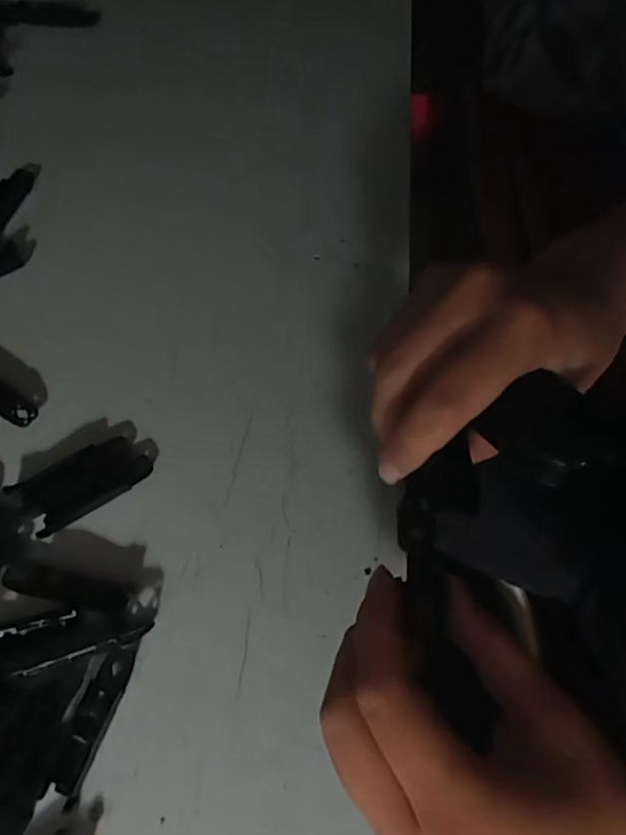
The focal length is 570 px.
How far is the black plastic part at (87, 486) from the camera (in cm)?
31.0
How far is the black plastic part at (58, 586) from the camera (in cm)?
28.8
